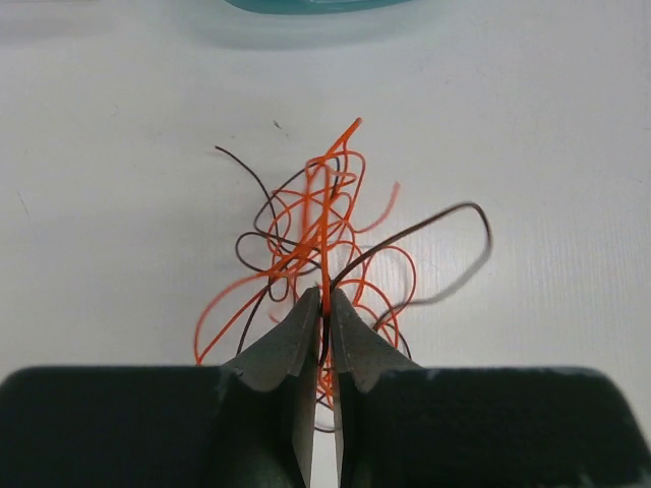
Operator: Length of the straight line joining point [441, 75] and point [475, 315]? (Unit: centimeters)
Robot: 18.4 cm
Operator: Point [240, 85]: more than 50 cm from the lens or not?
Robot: nope
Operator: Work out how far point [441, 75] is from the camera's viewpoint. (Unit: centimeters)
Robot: 29.8 cm
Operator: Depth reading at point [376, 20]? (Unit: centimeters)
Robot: 29.6 cm
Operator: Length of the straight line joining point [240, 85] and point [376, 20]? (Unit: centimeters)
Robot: 11.5 cm
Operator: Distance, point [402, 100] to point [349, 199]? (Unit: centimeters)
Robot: 8.6 cm
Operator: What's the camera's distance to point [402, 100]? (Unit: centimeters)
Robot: 29.6 cm
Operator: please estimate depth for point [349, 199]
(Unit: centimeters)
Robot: 29.2 cm
